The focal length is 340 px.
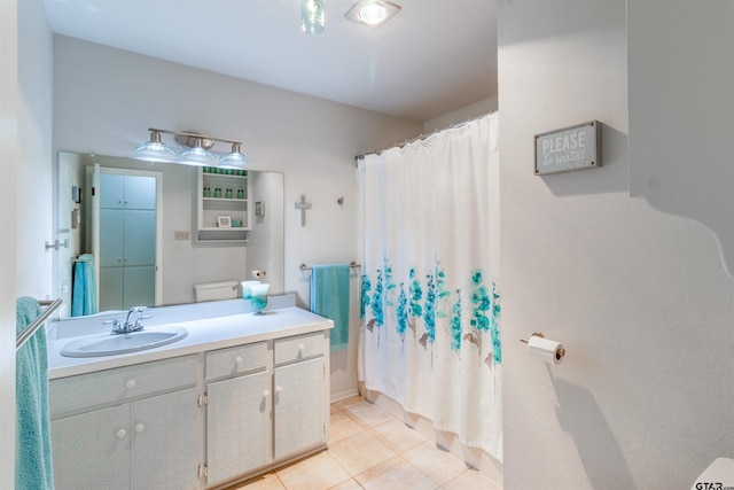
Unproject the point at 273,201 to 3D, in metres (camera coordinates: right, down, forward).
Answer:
(-0.69, -0.32, 2.50)

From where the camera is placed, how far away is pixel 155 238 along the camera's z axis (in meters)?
2.08

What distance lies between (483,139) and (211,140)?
1.68 m

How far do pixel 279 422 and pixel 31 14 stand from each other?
2203 millimetres

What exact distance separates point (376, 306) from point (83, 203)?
1977 mm

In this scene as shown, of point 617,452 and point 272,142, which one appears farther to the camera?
point 272,142

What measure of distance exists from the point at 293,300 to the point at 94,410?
130 cm

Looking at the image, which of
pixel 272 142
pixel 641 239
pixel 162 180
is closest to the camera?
pixel 641 239

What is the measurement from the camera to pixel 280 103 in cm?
251

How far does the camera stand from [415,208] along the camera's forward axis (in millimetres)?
2342

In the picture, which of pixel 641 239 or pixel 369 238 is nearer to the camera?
pixel 641 239

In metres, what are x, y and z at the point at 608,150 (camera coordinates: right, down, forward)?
(0.76, -0.30, 1.07)

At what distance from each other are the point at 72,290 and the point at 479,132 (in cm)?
241

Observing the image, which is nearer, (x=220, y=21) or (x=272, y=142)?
(x=220, y=21)

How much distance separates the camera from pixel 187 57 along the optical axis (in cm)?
207

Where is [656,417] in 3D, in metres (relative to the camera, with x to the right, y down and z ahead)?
(0.84, 0.50, 0.98)

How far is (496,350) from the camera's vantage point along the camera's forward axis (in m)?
1.81

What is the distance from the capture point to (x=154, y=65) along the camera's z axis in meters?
2.05

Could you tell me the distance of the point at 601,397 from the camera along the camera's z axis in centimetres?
109

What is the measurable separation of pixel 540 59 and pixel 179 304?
2.31m

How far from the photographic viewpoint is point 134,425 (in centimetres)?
155

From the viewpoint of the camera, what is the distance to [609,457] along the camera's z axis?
3.51 feet

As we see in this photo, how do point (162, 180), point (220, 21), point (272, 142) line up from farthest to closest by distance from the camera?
point (272, 142) → point (162, 180) → point (220, 21)
